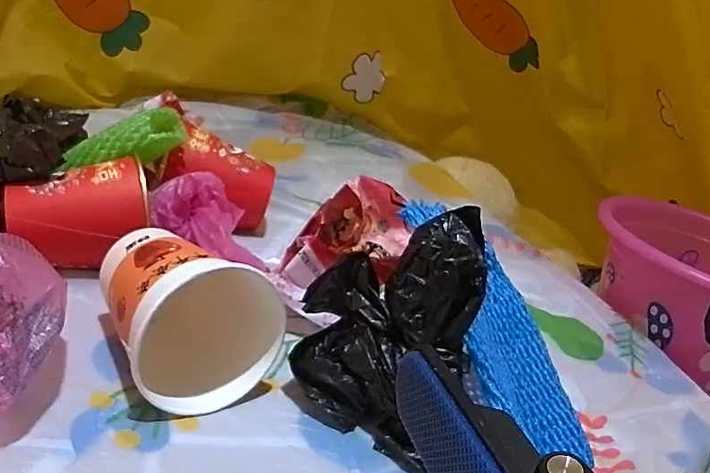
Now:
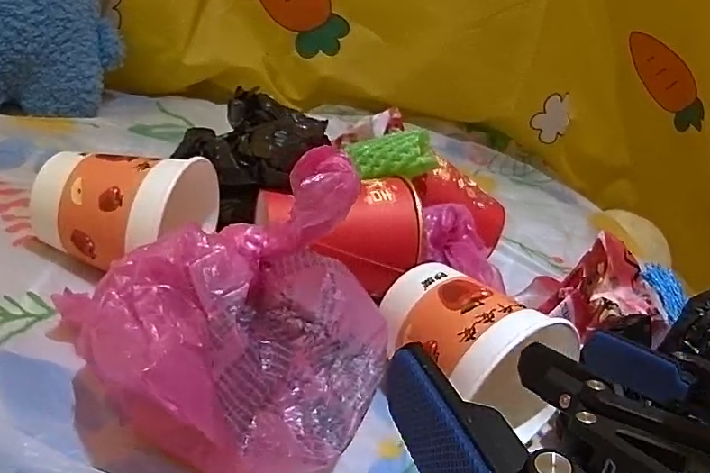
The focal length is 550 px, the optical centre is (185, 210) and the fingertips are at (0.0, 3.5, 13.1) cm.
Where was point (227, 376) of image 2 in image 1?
out of view
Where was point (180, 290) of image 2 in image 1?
out of view
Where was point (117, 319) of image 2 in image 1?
out of view
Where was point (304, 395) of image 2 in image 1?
out of view
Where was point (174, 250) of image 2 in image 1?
out of view
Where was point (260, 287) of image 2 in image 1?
out of view
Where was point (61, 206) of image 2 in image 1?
out of view
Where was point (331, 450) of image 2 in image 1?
[6, 394]
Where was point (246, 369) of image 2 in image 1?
out of view
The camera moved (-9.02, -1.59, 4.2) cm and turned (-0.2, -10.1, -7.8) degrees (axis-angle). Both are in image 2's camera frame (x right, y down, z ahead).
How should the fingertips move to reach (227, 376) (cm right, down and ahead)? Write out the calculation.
In image 1: out of view, so can't triangulate
Estimated depth: about 14.9 cm
Right of the camera: about 1.2 cm
Down from the camera: about 4.7 cm
Offset = (right, down, depth) - fingertips = (1.2, 4.7, 14.9) - (0.0, 3.5, 13.1) = (1.2, 1.2, 1.8) cm
Would closing now pinch that exact spot? maybe
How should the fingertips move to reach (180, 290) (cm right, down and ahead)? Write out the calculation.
In image 1: out of view, so can't triangulate
Estimated depth: about 16.3 cm
Right of the camera = (x - centre x) * depth / focal length = (180 - 185) * 16.3 / 550 = -0.1 cm
Down from the camera = (y - centre y) * depth / focal length = (290 - 210) * 16.3 / 550 = 2.4 cm
Offset = (right, down, depth) - fingertips = (-0.1, 2.4, 16.3) - (0.0, 3.5, 13.1) = (-0.1, -1.1, 3.2) cm
Would closing now pinch that exact spot? no
